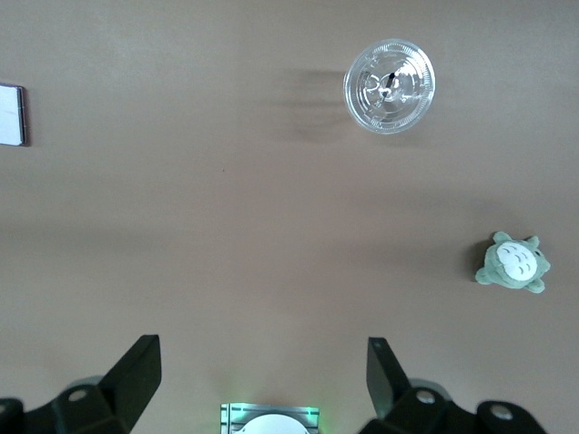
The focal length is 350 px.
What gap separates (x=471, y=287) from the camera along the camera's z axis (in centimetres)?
61.2

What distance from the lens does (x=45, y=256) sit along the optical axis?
594 millimetres

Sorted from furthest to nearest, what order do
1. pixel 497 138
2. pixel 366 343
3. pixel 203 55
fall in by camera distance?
pixel 366 343, pixel 497 138, pixel 203 55

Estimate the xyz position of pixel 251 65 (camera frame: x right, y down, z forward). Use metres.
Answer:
(-0.055, -0.218, 0.508)

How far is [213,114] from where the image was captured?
52.7cm

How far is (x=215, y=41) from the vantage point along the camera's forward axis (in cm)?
49.9

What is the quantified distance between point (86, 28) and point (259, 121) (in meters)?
0.274

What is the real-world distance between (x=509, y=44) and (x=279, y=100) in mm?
340

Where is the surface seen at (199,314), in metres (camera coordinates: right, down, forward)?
(-0.160, 0.173, 0.626)

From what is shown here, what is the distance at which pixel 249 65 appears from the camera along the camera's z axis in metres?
0.508

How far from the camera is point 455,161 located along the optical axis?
1.800 feet

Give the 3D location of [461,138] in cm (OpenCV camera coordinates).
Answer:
(26.4, -12.1, 53.8)

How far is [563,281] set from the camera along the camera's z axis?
609 millimetres

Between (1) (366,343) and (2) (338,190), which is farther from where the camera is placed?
(1) (366,343)

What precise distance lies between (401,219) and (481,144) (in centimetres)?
16.6

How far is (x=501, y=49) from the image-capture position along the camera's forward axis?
0.501m

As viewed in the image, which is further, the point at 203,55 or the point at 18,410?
the point at 203,55

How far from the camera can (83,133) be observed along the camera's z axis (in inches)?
21.08

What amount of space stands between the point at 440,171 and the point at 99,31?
0.544 meters

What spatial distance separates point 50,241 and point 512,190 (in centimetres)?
76.5

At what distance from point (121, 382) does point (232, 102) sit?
1.530 feet

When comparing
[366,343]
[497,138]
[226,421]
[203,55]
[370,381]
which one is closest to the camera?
[370,381]

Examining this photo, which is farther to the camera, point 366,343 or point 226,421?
point 226,421
